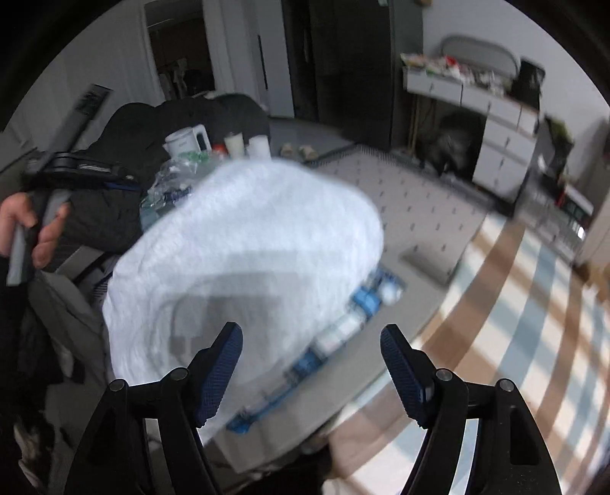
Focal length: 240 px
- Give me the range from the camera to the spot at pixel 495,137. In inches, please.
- 33.2 inches
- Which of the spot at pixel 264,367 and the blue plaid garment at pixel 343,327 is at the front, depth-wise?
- The spot at pixel 264,367
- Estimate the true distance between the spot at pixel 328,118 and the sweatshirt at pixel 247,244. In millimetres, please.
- 2007 millimetres
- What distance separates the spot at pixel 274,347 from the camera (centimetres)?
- 15.8 centimetres
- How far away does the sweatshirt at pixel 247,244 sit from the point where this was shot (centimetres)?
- 19.4 centimetres
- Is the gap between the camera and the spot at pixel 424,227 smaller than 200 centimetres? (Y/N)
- Y
